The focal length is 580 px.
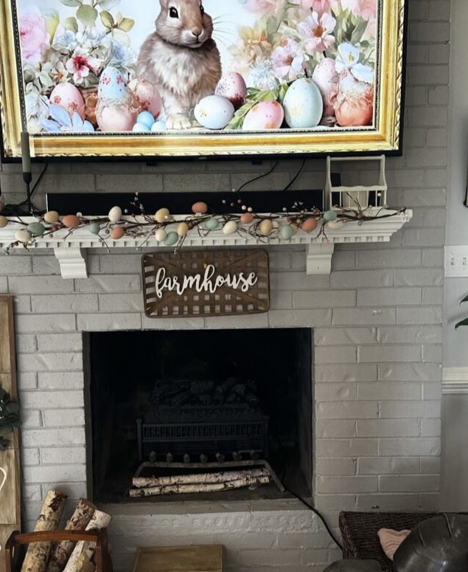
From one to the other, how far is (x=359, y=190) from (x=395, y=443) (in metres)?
0.94

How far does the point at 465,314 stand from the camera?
7.05ft

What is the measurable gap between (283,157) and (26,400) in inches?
48.1

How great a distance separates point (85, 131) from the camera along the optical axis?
6.10 feet

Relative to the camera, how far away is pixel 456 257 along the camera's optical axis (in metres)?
2.11

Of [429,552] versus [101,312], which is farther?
[101,312]

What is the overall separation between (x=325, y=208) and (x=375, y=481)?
1.01 m

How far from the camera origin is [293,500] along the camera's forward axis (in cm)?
217

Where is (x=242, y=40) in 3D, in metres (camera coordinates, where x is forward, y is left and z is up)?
(1.80, -0.03, 0.76)

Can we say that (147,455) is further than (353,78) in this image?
Yes

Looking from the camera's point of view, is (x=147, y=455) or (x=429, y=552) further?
(x=147, y=455)

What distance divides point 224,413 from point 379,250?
35.2 inches

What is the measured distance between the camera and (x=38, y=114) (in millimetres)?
1852

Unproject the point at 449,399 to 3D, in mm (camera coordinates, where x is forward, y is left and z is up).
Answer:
(2192, -811, -427)

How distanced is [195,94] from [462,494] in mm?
1775

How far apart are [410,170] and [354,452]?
40.0 inches

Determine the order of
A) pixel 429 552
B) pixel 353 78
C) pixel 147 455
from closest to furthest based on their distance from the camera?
pixel 429 552 < pixel 353 78 < pixel 147 455

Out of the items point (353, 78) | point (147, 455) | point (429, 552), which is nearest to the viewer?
point (429, 552)

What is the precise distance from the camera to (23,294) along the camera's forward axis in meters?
2.02

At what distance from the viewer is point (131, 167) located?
1.95 m

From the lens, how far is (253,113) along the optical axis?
6.03 feet

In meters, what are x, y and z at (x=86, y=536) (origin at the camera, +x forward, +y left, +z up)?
(1.87, 0.47, -0.79)

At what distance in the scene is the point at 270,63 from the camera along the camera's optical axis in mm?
1812
